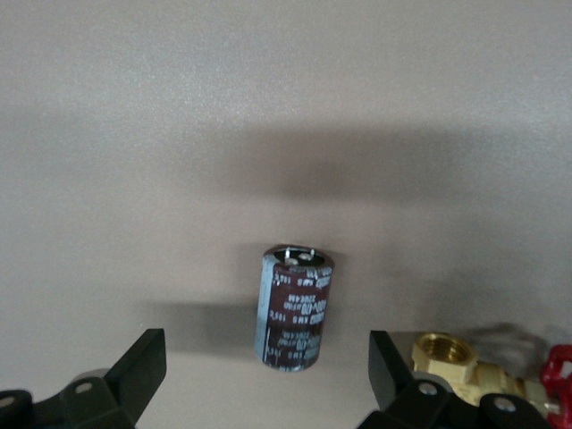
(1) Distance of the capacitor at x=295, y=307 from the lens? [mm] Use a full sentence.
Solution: From where the picture was taken, the capacitor at x=295, y=307 is about 137 millimeters away.
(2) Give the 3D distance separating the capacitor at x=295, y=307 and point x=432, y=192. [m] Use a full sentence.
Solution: The distance separating the capacitor at x=295, y=307 and point x=432, y=192 is roughly 0.078 meters.
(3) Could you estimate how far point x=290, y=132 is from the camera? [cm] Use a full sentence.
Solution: Seen from the camera, point x=290, y=132 lies at a depth of 14.9 centimeters.
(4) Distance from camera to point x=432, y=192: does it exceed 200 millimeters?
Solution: nope
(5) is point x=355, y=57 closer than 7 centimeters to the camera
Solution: nope
